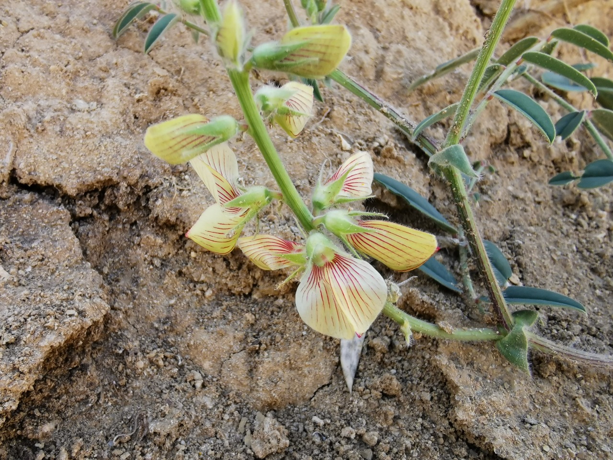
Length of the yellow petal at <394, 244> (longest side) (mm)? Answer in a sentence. Judging from the image, the yellow petal at <394, 244> is about 18 mm long.
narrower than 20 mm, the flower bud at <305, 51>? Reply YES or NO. YES.
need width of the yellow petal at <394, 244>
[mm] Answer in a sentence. The span of the yellow petal at <394, 244> from edge to edge is 9 mm.
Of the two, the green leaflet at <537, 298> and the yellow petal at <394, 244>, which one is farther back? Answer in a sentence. From the camera's viewpoint, the farther of the green leaflet at <537, 298> and the yellow petal at <394, 244> is the green leaflet.
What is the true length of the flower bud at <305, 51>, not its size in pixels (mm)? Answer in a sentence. The actual length of the flower bud at <305, 51> is close to 18 mm.
